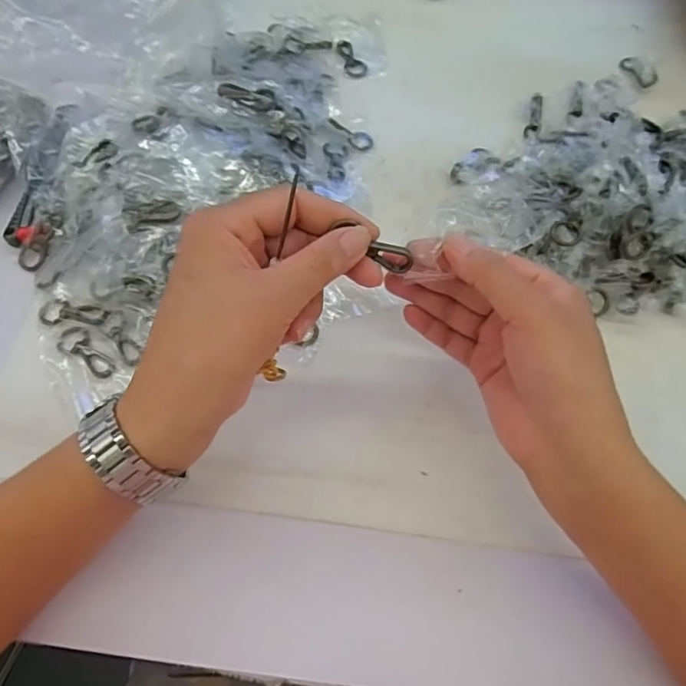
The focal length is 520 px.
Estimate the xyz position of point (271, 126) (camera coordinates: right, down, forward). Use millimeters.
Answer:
(-59, -176, 427)

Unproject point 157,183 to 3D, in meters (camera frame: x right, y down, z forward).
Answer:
(-0.137, -0.118, 0.388)

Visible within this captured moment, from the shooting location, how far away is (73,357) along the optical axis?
1.214ft

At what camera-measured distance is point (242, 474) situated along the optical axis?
32.9 centimetres

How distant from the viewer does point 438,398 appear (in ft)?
1.185

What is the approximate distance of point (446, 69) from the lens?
0.523 metres

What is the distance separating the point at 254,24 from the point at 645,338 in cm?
47.1

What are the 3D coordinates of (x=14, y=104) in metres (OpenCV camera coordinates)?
(-0.260, -0.189, 0.416)

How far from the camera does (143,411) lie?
24.7cm

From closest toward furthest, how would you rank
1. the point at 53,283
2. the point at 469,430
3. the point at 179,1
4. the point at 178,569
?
the point at 178,569 → the point at 469,430 → the point at 53,283 → the point at 179,1

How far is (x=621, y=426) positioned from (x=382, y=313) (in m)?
0.187

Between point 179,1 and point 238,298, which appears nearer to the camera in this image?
point 238,298

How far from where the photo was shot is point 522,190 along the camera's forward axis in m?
0.431

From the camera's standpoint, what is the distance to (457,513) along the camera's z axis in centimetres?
32.4

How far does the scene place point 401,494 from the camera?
334 mm

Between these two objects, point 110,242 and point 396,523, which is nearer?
point 396,523

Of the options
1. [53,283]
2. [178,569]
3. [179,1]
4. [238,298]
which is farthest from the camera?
[179,1]

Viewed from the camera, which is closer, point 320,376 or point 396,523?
point 396,523

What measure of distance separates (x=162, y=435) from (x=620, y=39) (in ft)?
1.926

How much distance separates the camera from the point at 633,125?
0.414 m

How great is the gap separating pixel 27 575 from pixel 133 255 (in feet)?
0.711

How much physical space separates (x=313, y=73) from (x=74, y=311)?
0.310 metres

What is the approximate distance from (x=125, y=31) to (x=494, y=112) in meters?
0.353
